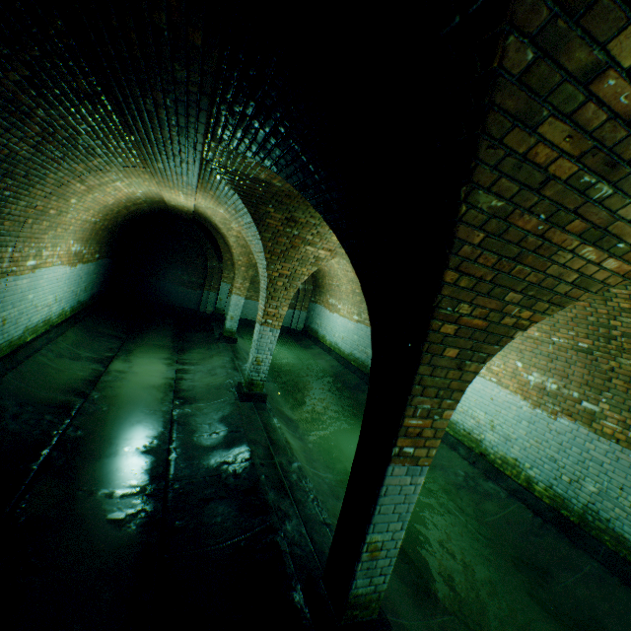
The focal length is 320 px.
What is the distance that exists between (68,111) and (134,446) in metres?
5.00

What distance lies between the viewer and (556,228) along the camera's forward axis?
1785mm

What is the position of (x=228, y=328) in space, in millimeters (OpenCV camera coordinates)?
(-3291, 502, 11898)

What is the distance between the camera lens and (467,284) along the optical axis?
80.5 inches

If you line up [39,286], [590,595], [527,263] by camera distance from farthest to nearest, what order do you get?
[39,286]
[590,595]
[527,263]

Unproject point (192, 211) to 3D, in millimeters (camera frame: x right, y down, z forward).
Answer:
(-4012, -3400, 10312)

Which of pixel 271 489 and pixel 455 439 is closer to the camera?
pixel 271 489

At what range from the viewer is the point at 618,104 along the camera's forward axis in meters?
1.20

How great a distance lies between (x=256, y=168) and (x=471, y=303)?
3.37m

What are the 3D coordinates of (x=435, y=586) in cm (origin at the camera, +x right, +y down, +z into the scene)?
(163, 369, 430)

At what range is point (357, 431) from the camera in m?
8.41

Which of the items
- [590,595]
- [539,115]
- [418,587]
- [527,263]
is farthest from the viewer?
[590,595]

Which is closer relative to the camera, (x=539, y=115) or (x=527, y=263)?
(x=539, y=115)

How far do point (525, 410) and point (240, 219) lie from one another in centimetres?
714

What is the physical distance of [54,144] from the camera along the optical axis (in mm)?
4102

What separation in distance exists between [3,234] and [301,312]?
13603 millimetres

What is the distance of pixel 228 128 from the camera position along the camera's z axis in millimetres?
3076

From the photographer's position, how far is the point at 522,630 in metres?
3.99

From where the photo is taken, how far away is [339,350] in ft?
45.6

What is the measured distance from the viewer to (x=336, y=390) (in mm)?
10805

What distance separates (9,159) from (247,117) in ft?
11.4

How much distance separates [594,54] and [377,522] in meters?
3.15

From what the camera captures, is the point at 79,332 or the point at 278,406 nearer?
the point at 278,406
